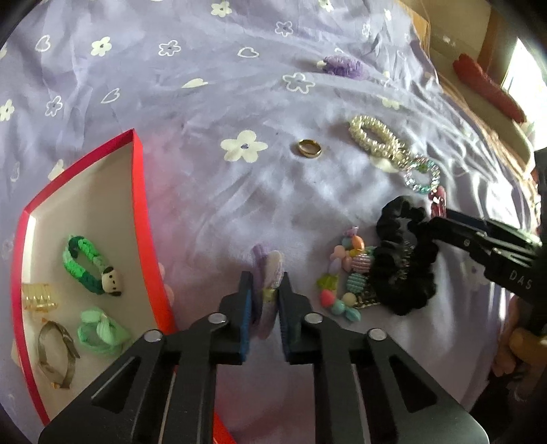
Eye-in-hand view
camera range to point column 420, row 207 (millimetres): 134
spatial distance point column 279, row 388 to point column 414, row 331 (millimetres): 98
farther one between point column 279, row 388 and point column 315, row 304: point column 315, row 304
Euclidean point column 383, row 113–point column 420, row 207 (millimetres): 168
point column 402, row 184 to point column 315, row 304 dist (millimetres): 148
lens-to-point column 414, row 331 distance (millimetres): 104
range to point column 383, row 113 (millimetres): 223
